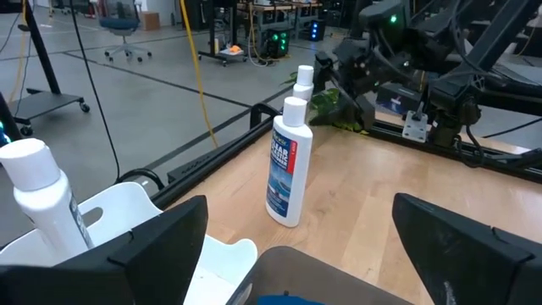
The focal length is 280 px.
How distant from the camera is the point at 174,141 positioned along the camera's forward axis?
7.605 feet

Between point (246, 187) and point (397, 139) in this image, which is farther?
point (397, 139)

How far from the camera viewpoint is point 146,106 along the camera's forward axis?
9.485ft

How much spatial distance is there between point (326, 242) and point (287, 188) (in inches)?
3.72

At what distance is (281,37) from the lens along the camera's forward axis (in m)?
4.885

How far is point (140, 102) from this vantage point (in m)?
2.945

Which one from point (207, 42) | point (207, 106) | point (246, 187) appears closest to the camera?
point (246, 187)

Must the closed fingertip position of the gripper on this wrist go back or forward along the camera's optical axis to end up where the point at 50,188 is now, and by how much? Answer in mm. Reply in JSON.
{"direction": "forward", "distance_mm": 86}

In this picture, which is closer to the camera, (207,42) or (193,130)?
(193,130)

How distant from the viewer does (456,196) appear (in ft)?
1.583

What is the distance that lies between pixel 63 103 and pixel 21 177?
3.000m

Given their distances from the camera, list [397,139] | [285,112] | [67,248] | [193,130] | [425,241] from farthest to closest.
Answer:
[193,130]
[397,139]
[285,112]
[67,248]
[425,241]

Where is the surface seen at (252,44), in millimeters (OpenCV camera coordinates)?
(-355, -1935, 4774)

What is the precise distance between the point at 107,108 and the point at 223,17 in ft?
9.211

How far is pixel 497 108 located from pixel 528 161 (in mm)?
437

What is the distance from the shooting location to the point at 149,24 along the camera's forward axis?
5.636m

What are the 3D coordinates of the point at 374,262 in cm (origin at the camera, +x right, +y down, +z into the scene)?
(13.2, 13.8, 35.4)

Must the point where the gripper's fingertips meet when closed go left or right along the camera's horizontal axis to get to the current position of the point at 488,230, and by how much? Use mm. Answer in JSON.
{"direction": "right", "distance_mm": 48}

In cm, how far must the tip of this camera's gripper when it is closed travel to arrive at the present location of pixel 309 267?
17.3

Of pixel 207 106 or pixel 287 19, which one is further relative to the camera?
pixel 287 19

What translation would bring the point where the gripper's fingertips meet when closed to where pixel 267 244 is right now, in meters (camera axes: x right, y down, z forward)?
(-0.018, 0.099, 0.256)

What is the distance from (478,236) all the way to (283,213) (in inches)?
12.80

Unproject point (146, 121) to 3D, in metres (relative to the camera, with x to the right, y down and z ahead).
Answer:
(-1.202, -0.321, 2.588)

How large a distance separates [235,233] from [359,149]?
13.97 inches

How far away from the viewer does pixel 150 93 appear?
3.201 m

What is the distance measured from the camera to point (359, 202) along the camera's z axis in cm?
45.1

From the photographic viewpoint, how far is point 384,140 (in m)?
0.651
